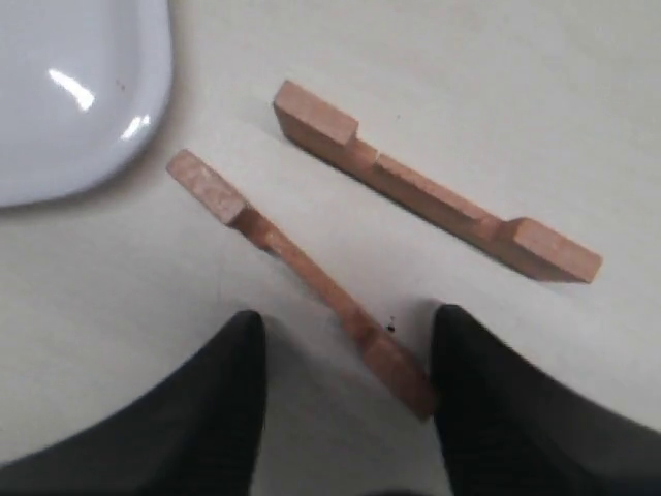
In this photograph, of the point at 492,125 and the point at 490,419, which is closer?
the point at 490,419

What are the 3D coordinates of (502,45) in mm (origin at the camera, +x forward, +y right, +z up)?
(134, 45, 48)

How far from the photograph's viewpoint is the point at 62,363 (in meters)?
0.129

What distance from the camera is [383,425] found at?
0.416ft

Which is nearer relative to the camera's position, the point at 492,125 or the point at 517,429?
the point at 517,429

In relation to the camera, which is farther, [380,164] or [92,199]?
[92,199]

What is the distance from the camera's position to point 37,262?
0.428 ft

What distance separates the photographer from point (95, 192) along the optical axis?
0.432 feet

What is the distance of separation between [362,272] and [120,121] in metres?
0.071

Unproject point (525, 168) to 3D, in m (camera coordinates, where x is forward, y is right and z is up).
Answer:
(0.132, 0.050, 0.015)

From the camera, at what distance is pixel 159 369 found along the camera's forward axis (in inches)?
5.05

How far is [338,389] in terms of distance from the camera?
0.128 meters

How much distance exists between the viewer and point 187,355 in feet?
0.422

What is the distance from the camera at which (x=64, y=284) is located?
0.427 feet

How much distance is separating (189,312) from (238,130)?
48 mm

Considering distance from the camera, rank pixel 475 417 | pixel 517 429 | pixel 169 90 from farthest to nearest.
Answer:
pixel 169 90 > pixel 475 417 > pixel 517 429

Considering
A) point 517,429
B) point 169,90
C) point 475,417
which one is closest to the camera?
point 517,429

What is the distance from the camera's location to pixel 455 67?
0.439 feet

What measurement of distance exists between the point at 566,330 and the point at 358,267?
2.13 inches

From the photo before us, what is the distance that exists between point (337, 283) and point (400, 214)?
24 mm

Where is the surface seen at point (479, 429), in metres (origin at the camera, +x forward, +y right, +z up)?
(0.092, 0.027, -0.036)

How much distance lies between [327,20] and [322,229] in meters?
0.055

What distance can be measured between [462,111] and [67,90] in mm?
102
